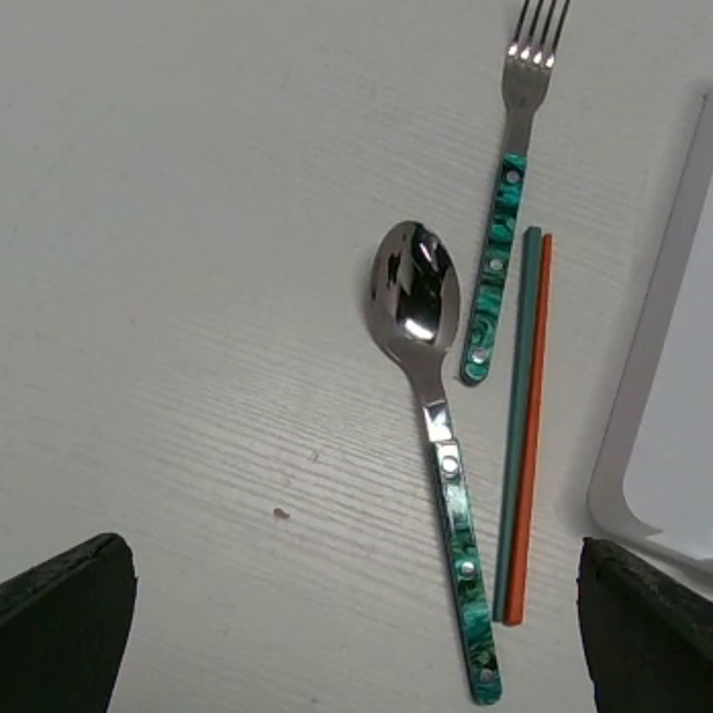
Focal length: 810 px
Operator: Is the spoon beyond where the jaws end up after a 40 cm advance along their pointing direction?
Robot: no
Operator: Is the orange stick at pixel (544, 293) beyond where the jaws end up after a 10 cm advance along their pointing direction?
Robot: yes
Operator: Is the teal stick at pixel (526, 331) beyond where the jaws end up after a 12 cm advance along their pointing direction?
Robot: yes
Operator: Is the teal-handled fork beyond where the jaws end up after a 50 cm advance along their pointing direction?
Robot: no
Operator: You're trying to reach the orange stick at pixel (544, 293). Move left or right?
Robot: right
Operator: how much do we shift the wrist sideways to center the fingers on the teal stick at pixel (526, 331)
No need to be exact.
Robot: right by 7 cm
Operator: Whether the spoon is to the gripper's right.
Robot: yes
Operator: How far must I translate sideways so my jaws align with the teal-handled fork? No need to be exact.
Robot: right by 8 cm
